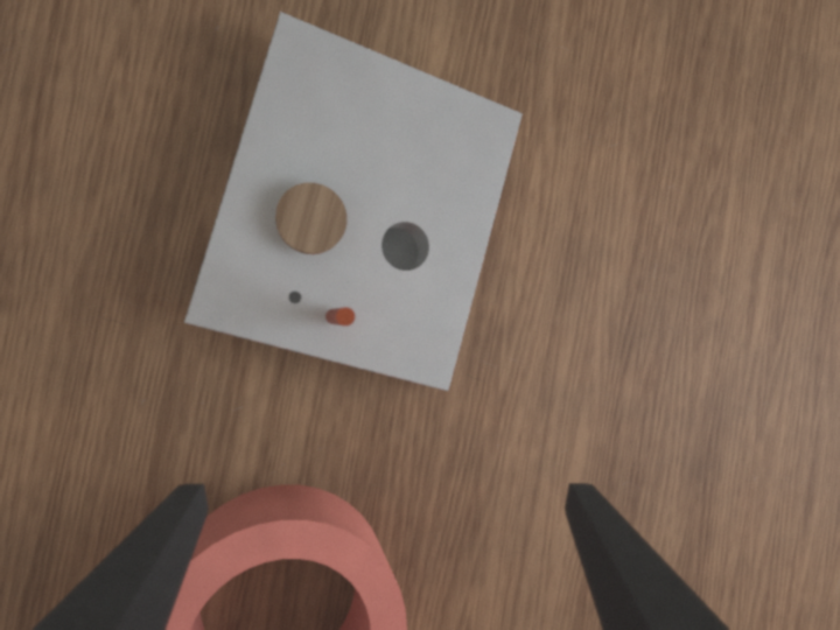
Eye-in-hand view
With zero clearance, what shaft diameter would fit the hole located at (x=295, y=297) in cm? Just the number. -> 0.6
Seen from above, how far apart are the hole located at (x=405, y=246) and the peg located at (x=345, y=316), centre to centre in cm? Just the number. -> 4.8
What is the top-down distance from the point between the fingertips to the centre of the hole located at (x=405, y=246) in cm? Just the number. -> 8.4
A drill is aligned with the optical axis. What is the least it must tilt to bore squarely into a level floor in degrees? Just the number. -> 15
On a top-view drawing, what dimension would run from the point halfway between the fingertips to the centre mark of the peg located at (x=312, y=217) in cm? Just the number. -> 8.8
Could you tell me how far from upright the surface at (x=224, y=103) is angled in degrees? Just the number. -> 90
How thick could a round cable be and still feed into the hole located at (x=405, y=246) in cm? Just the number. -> 2.4
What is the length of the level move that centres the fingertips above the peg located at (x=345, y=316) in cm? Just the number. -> 4.3
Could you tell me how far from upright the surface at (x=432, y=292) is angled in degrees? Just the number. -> 90
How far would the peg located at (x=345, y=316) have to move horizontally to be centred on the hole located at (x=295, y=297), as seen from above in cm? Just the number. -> 1.9
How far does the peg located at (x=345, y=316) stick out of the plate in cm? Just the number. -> 4.5
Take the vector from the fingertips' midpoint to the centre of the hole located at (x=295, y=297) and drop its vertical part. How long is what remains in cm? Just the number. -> 5.5
